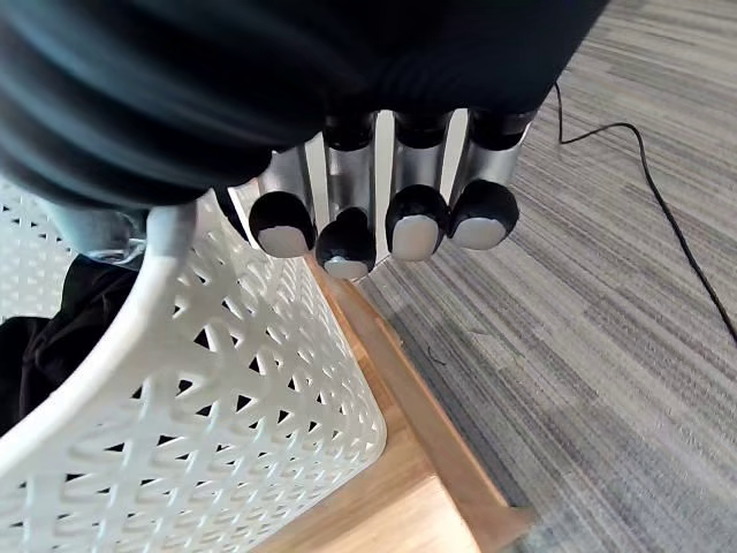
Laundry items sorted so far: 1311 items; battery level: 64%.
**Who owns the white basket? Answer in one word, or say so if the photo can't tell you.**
Unknown.

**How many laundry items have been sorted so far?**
So far, 1311 items have been sorted.

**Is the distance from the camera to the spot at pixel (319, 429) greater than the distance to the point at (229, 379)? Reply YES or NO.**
YES

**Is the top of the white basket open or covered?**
Open.

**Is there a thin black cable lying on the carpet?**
Yes, there is.

